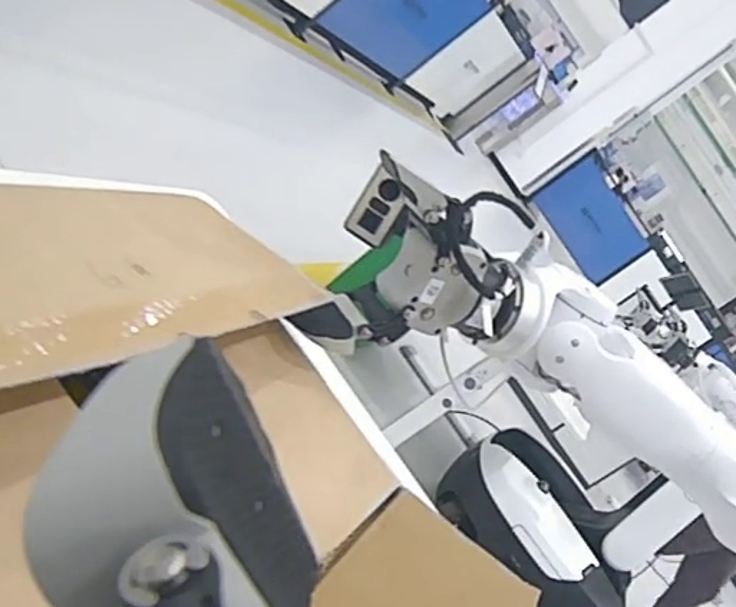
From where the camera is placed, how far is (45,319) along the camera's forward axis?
30.1 cm

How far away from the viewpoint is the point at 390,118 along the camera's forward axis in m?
4.90

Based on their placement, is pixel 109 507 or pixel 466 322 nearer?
pixel 109 507

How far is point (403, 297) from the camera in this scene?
0.49 meters

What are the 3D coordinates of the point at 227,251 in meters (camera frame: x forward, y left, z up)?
(0.456, 0.082, 0.031)

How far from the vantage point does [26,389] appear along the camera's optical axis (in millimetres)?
301

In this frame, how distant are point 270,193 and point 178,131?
1.340 feet

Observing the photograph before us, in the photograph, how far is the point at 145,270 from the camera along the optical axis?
37.6cm

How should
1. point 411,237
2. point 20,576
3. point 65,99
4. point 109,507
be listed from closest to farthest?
1. point 109,507
2. point 20,576
3. point 411,237
4. point 65,99

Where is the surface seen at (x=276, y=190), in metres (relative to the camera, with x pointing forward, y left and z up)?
(2.862, 0.336, 0.434)

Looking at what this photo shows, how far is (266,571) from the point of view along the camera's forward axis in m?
0.10

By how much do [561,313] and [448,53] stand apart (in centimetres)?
487.2

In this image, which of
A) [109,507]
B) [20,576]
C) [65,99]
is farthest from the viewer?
[65,99]

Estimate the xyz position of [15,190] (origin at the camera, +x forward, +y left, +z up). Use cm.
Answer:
(37.1, 15.9, 5.1)

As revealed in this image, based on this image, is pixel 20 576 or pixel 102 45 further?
pixel 102 45

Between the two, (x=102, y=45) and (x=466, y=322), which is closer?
(x=466, y=322)

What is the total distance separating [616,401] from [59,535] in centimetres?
53.9

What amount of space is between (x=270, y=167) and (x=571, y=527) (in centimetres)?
181.4

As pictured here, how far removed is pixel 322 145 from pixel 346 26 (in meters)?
1.14

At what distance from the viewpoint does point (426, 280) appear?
1.587ft

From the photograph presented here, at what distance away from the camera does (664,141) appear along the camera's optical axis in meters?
6.57

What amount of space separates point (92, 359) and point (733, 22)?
18.830 feet

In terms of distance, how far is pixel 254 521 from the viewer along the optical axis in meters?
0.10
